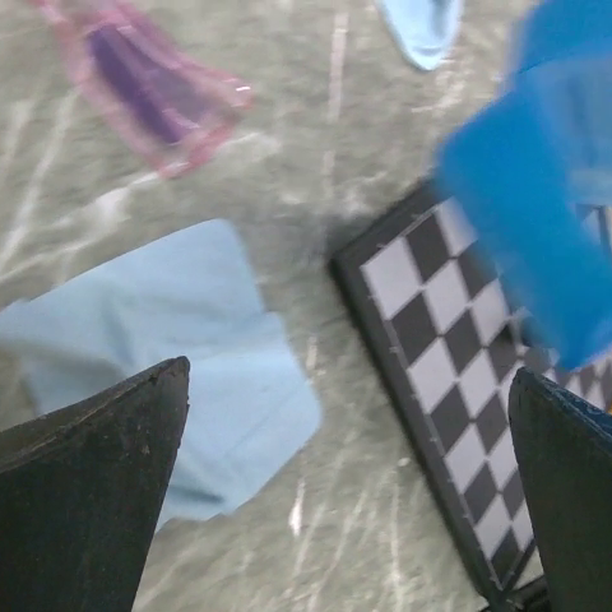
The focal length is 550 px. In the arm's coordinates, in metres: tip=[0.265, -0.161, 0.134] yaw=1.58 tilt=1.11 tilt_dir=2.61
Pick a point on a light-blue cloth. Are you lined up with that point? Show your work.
Light-blue cloth: pixel (162, 305)
Where the gripper would land, going straight down: (148, 346)
Gap right in the image ≈ 0.006 m
Gap up in the image ≈ 0.017 m
Image right, in the arm's axes = (cos(yaw), sin(yaw)) = (cos(1.58), sin(1.58)) = (-0.009, 1.000)
Image up, in the arm's axes = (-sin(yaw), cos(yaw)) = (-1.000, -0.009)
Move = gap right × image right + gap up × image up = 0.006 × (-0.009, 1.000) + 0.017 × (-1.000, -0.009) = (-0.017, 0.006) m
Goal = tip + move = (0.265, -0.161) + (-0.017, 0.006) = (0.248, -0.155) m
Distance to move = √((-0.017)² + 0.006²) = 0.018 m
Lined up (within 0.02 m)? 0.018 < 0.02, so yes
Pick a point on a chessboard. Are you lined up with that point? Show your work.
Chessboard: pixel (440, 321)
Where the gripper would land, going straight down: (148, 346)
Gap right in the image ≈ 0.177 m
Gap up in the image ≈ 0.008 m
Image right, in the arm's axes = (cos(yaw), sin(yaw)) = (cos(1.58), sin(1.58)) = (-0.009, 1.000)
Image up, in the arm's axes = (-sin(yaw), cos(yaw)) = (-1.000, -0.009)
Move = gap right × image right + gap up × image up = 0.177 × (-0.009, 1.000) + 0.008 × (-1.000, -0.009) = (-0.010, 0.177) m
Goal = tip + move = (0.265, -0.161) + (-0.010, 0.177) = (0.255, 0.016) m
Distance to move = √((-0.010)² + 0.177²) = 0.177 m
Lined up (within 0.02 m)? 0.177 ≥ 0.02, so no
